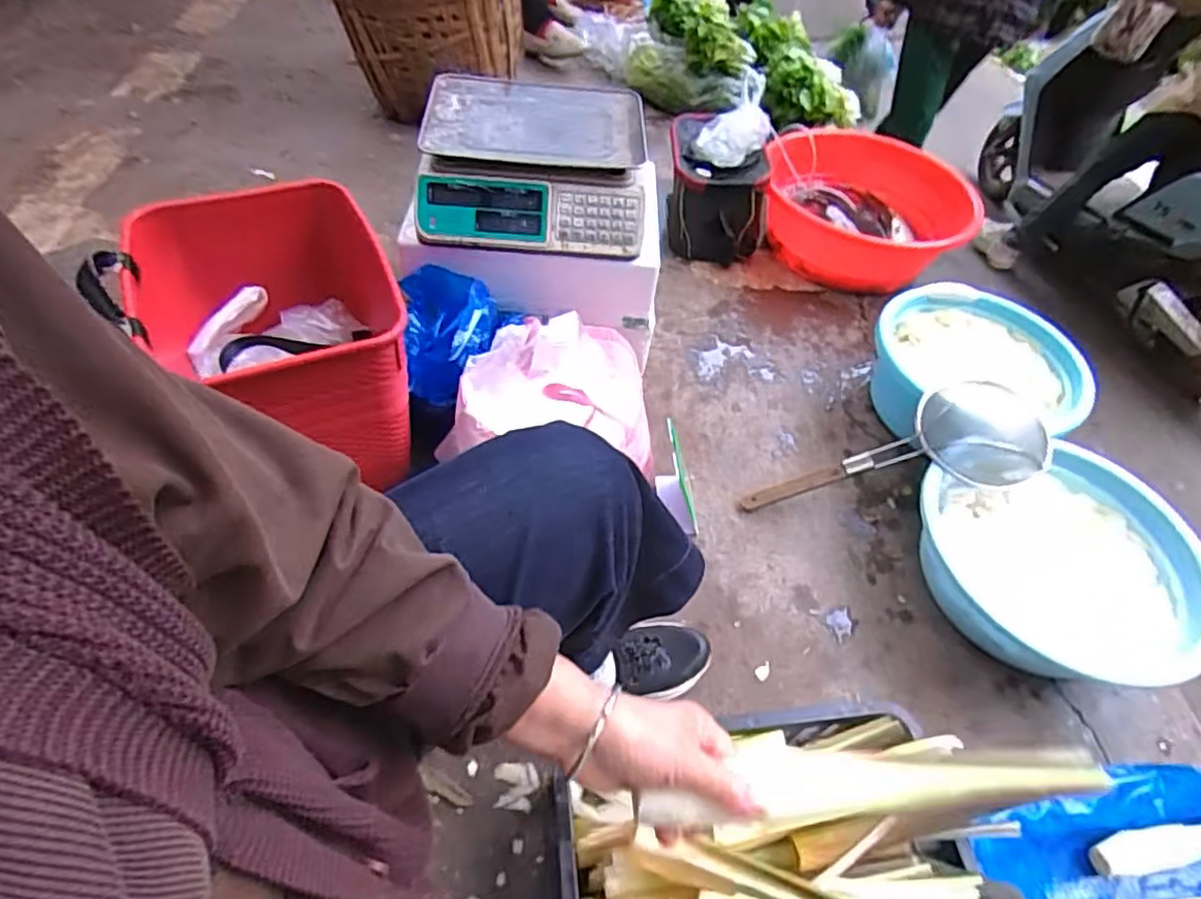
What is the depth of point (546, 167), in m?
0.93
